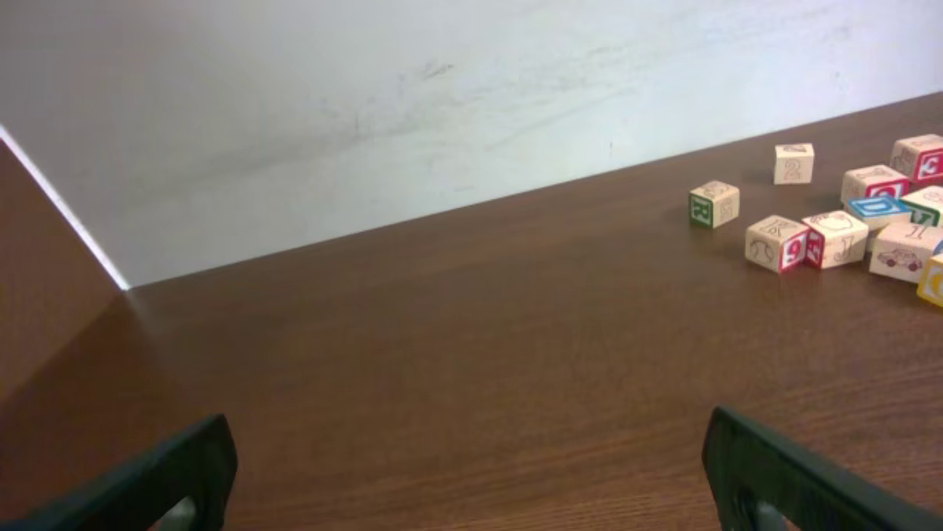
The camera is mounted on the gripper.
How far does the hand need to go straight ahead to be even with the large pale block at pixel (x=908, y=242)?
21.4 cm in the pointing direction.
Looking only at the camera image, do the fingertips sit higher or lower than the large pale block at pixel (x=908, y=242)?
In the camera image, the fingertips appear lower than the large pale block at pixel (x=908, y=242).
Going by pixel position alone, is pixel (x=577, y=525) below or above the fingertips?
In the frame, pixel (x=577, y=525) is below the fingertips.
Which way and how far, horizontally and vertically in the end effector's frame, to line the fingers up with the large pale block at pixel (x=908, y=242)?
It's 28.5 cm right and 5.0 cm down.
